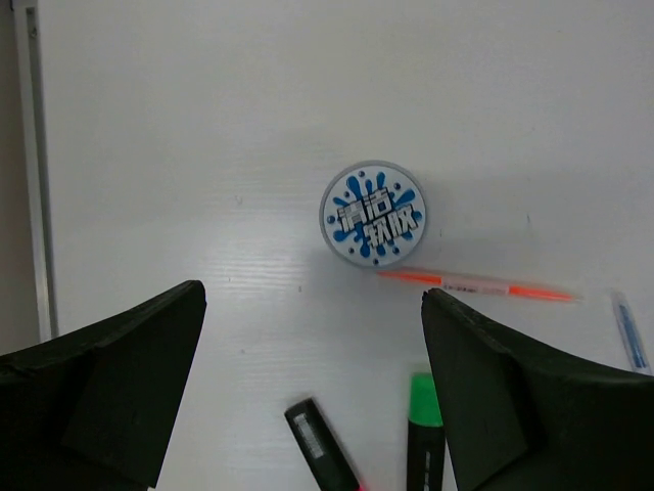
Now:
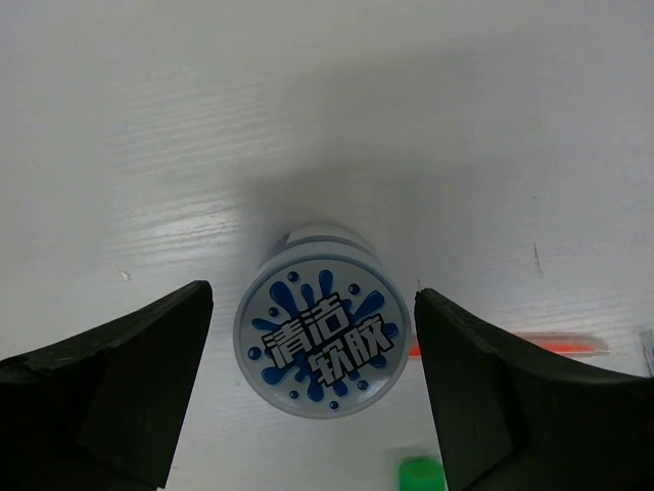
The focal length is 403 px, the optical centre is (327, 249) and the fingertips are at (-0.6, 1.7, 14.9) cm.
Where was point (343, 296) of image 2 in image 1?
[390, 189]
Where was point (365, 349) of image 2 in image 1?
[399, 226]
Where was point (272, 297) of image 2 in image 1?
[347, 185]
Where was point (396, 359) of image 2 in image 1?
[419, 236]
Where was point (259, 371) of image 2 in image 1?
[332, 232]
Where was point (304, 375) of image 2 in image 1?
[359, 238]
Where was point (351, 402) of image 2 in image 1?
[386, 261]
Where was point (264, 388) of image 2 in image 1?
[333, 243]
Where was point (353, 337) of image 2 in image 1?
[393, 217]
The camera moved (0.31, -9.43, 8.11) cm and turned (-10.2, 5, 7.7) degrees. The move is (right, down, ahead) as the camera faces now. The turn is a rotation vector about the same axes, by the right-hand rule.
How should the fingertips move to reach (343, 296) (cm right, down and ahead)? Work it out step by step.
Match in image 1: (390, 189)
Lens distortion: small
Corrected for the turn = (390, 189) rotated by (10.2, -5, -7.7) degrees = (343, 108)
Parallax in y = 108 - 296 = -188 px
Pixels from centre = 108 - 249 = -141 px
Depth = (focal length * move down - pixels from centre * move ahead) / parallax = (403 * (-9.43) - (-141) * 8.11) / (-188) = (-3800.29 - (-1143.51)) / (-188) = -2656.78 / (-188) = 14.1 cm
Right of the camera = (x - centre x) * depth / focal length = (343 - 327) * 14.1 / 403 = 0.6 cm
Down from the camera = (y - centre y) * depth / focal length = (296 - 249) * 14.1 / 403 = 1.6 cm
Offset = (right, down, depth) - fingertips = (0.6, 1.6, 14.1) - (-0.6, 1.7, 14.9) = (1.2, -0.1, -0.8) cm
Between the fingers? yes
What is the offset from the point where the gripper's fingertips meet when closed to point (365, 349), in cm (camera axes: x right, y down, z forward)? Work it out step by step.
Match in image 1: (399, 226)
Lens distortion: small
Corrected for the turn = (399, 226) rotated by (10.2, -5, -7.7) degrees = (356, 146)
Parallax in y = 146 - 349 = -203 px
Pixels from centre = 146 - 249 = -103 px
Depth = (focal length * move down - pixels from centre * move ahead) / parallax = (403 * (-9.43) - (-103) * 8.11) / (-203) = (-3800.29 - (-835.33)) / (-203) = -2964.96 / (-203) = 14.6 cm
Right of the camera = (x - centre x) * depth / focal length = (365 - 327) * 14.6 / 403 = 1.4 cm
Down from the camera = (y - centre y) * depth / focal length = (349 - 249) * 14.6 / 403 = 3.6 cm
Offset = (right, down, depth) - fingertips = (1.4, 3.6, 14.6) - (-0.6, 1.7, 14.9) = (2.0, 1.9, -0.3) cm
Between the fingers? maybe
